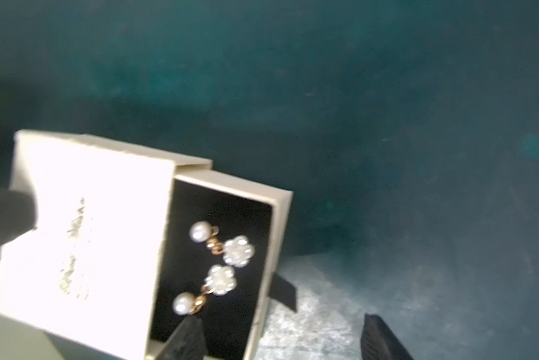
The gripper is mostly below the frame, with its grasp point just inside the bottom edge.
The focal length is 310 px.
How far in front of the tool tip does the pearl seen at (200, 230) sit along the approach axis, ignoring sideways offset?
5.2 centimetres.
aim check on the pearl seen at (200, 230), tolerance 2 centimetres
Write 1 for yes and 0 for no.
0
